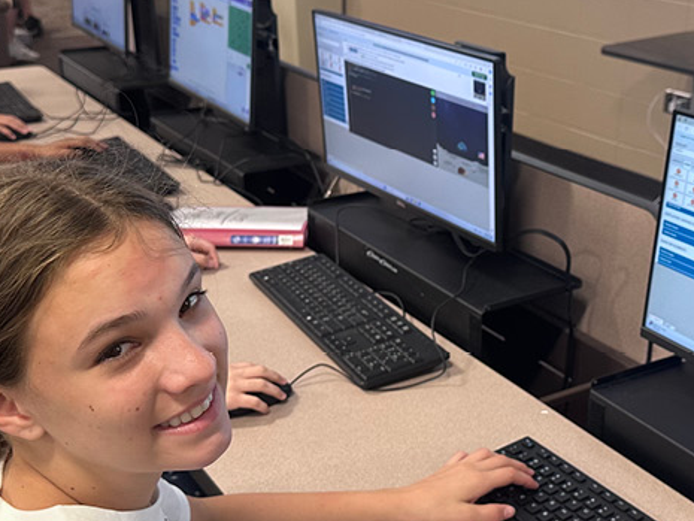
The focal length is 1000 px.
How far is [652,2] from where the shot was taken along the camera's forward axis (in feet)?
11.2

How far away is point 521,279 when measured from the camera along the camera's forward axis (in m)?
1.69

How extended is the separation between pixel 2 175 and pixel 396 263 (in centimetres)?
93

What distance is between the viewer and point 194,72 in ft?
8.81

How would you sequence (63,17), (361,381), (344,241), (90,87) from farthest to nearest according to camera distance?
(63,17), (90,87), (344,241), (361,381)

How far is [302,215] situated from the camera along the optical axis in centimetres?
207

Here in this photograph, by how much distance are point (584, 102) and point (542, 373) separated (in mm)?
2242

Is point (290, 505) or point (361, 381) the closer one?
point (290, 505)

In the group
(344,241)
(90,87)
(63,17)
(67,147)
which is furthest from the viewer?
(63,17)

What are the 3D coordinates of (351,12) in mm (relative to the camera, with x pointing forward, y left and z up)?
(4856, -23, 1191)

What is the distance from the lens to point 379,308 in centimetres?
170

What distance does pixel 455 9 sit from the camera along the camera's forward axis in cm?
423

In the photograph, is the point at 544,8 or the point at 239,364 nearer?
the point at 239,364

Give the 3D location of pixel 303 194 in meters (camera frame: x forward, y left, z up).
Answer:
(2.46, 0.10, 0.16)

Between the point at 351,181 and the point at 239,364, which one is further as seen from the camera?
the point at 351,181

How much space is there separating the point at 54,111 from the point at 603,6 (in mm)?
1935

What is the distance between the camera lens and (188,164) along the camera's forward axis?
2540 mm

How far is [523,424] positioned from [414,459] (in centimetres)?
18

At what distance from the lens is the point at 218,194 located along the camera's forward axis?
233 cm

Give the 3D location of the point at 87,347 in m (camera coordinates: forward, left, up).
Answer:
(0.84, 0.22, -0.07)

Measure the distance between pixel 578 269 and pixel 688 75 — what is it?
1.67 metres

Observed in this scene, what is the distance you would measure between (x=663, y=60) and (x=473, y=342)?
71.4 inches

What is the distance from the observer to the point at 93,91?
10.7 feet
